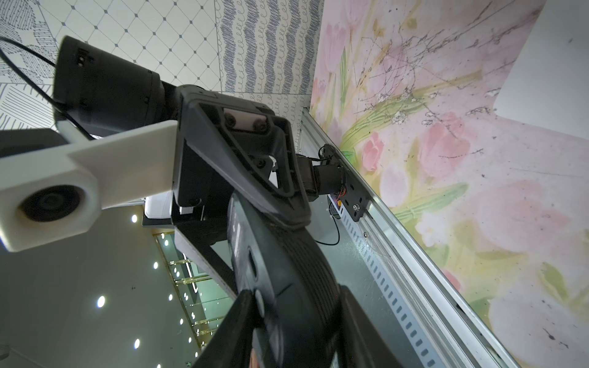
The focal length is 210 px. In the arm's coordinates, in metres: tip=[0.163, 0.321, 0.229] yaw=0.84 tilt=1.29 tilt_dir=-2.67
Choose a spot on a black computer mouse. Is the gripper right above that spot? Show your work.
Black computer mouse: at (287, 270)
Where the gripper would land: (566, 241)
Error right in the image ≈ 0.016 m, after correcting for the viewing angle (in raw pixels, the point is left of the landing spot)
Error up in the image ≈ 0.021 m, after correcting for the viewing angle (in raw pixels, the point is below the landing spot)
Image right, in the arm's axes = (cos(yaw), sin(yaw)) = (cos(0.84), sin(0.84)) = (0.667, 0.745)
Image up, in the arm's axes = (-sin(yaw), cos(yaw)) = (-0.745, 0.667)
Move = error right × image right + error up × image up = 0.016 × (0.667, 0.745) + 0.021 × (-0.745, 0.667) = (-0.005, 0.026) m
New position = tip + move = (0.163, 0.321) + (-0.005, 0.026) = (0.158, 0.347) m
Distance to move = √((-0.005)² + 0.026²) = 0.026 m
Lined up (within 0.02 m)? 0.026 ≥ 0.02, so no
